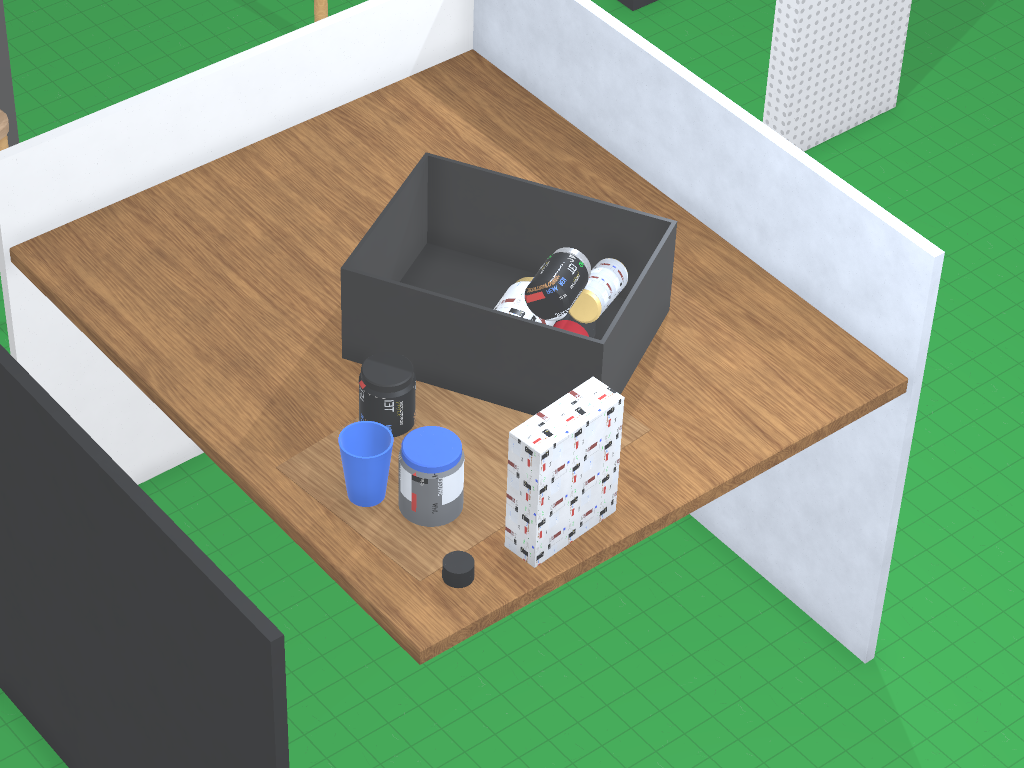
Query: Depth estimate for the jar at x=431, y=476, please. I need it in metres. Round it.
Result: 3.6 m
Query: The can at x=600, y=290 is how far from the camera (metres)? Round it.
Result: 3.9 m
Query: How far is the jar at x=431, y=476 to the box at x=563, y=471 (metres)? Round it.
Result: 0.2 m
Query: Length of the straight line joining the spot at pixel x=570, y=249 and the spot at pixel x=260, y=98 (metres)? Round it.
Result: 0.7 m
